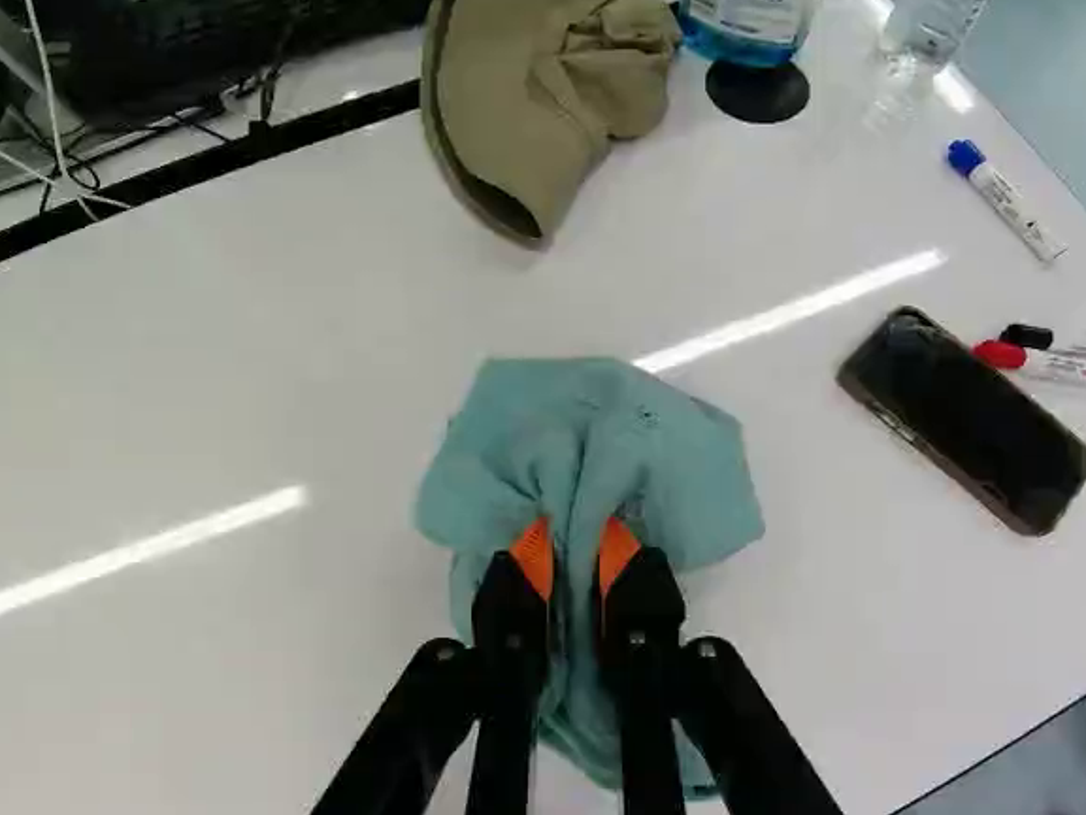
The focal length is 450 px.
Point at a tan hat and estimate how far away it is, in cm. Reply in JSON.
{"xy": [540, 74], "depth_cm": 34.4}
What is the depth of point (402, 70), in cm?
39.3
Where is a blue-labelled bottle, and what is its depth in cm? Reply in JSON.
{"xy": [753, 27], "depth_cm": 35.7}
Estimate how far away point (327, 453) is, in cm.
30.1
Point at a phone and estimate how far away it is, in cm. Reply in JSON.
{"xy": [913, 374], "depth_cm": 30.2}
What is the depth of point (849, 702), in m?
0.258
